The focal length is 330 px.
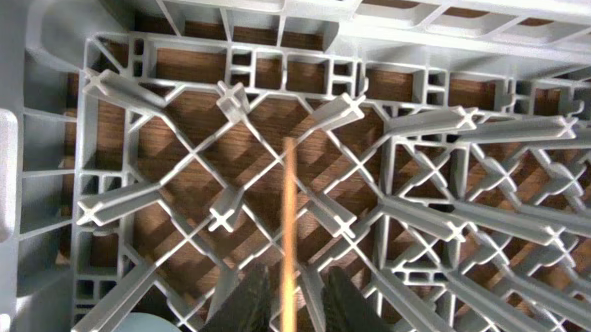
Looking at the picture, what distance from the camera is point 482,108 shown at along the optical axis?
250 millimetres

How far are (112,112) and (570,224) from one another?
309mm

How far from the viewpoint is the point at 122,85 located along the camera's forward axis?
144mm

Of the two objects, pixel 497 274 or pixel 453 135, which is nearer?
pixel 453 135

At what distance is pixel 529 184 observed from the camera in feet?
0.84

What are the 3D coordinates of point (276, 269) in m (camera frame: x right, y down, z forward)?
(-0.014, 0.075, 0.235)

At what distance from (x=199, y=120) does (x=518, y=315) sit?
0.744 feet

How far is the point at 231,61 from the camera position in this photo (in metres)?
0.21

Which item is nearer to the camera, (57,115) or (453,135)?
(57,115)

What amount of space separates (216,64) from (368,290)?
19.1 cm

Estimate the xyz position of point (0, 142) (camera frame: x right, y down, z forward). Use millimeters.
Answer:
(-141, -11, 154)

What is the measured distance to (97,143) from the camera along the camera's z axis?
0.713 feet

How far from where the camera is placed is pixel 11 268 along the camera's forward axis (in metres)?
0.16

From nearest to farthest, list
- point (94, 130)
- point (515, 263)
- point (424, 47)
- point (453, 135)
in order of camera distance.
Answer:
point (424, 47) < point (94, 130) < point (453, 135) < point (515, 263)

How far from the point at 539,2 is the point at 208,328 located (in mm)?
187

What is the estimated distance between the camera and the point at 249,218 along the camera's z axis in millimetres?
233

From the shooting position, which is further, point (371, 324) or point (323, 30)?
point (323, 30)

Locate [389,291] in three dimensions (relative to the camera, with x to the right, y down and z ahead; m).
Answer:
(0.061, 0.081, 0.210)

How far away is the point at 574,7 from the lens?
0.15 meters

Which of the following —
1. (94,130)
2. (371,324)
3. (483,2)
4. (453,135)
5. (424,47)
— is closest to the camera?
(371,324)

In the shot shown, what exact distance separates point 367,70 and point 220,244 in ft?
0.54

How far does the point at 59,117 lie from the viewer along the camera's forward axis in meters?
0.19

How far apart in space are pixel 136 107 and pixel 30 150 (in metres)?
0.07
